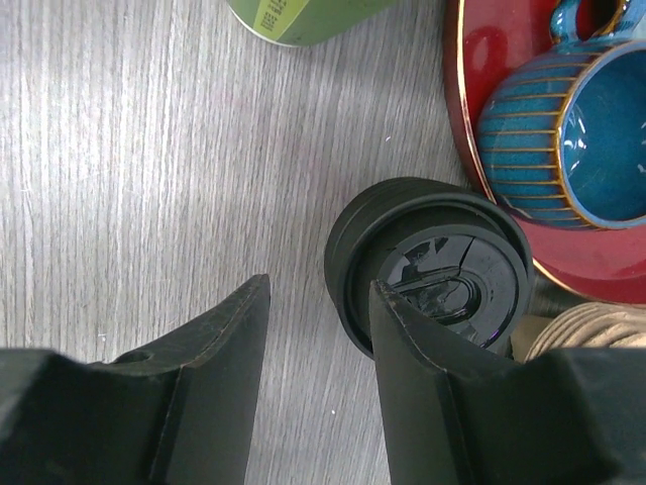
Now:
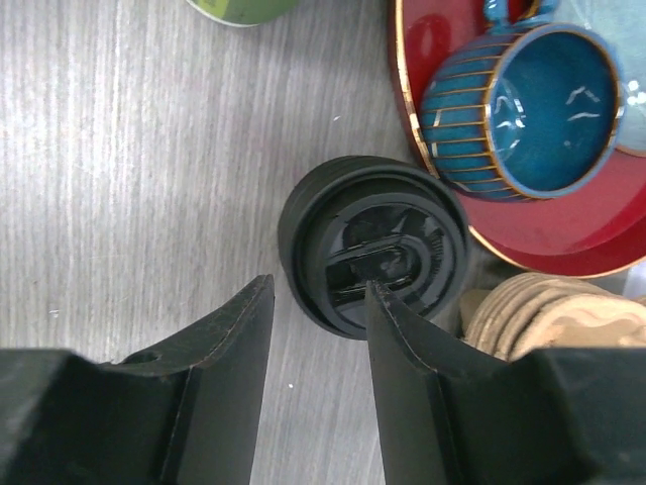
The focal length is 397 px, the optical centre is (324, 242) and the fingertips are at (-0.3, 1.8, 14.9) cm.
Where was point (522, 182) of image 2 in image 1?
[590, 210]
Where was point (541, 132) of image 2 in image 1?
[606, 153]
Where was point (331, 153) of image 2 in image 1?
[381, 174]
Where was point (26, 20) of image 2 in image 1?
[83, 47]
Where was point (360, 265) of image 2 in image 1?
[416, 297]
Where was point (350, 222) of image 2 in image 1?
[408, 255]
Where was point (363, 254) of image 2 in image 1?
[420, 286]
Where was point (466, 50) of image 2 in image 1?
[532, 68]
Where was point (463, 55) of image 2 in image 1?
[528, 74]
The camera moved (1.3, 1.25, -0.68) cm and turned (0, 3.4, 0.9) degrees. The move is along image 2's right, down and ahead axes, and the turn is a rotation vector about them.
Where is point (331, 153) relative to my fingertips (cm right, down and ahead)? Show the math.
In image 1: (381, 174)
Lens distortion: small
Corrected for the turn = (381, 174) rotated by (0, -3.4, -0.9) degrees = (356, 174)
Disparity in x = 356 - 331 = 25 px
Pixels from centre = 356 - 324 = 32 px
Depth = (focal length · move right - pixels from centre · move ahead) / disparity = (397 · 1.3 - 32 · (-0.68)) / 25 = (516.1 - (-21.76)) / 25 = 537.86 / 25 = 21.5 cm
Right of the camera = (x - centre x) · depth / focal length = (331 - 324) · 21.5 / 397 = 0.4 cm
Down from the camera = (y - centre y) · depth / focal length = (153 - 242) · 21.5 / 397 = -4.8 cm
From the fingertips = (right, down, depth) - fingertips = (0.4, -4.8, 21.5) - (-0.3, 1.8, 14.9) = (0.7, -6.6, 6.6) cm
Is that point where the fingertips would close? no
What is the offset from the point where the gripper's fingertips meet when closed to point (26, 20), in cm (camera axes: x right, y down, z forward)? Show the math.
In image 1: (83, 47)
Lens distortion: small
Corrected for the turn = (83, 47) rotated by (0, -3.4, -0.9) degrees = (46, 43)
Disparity in y = 43 - 20 = 23 px
Pixels from centre = 43 - 242 = -199 px
Depth = (focal length · move down - pixels from centre · move ahead) / disparity = (397 · 1.25 - (-199) · (-0.68)) / 23 = (496.25 - 135.32) / 23 = 360.93 / 23 = 15.7 cm
Right of the camera ≈ -11.9 cm
Down from the camera ≈ -8.9 cm
From the fingertips = (right, down, depth) - fingertips = (-11.9, -8.9, 15.7) - (-0.3, 1.8, 14.9) = (-11.6, -10.7, 0.8) cm
Is that point where the fingertips would close? no
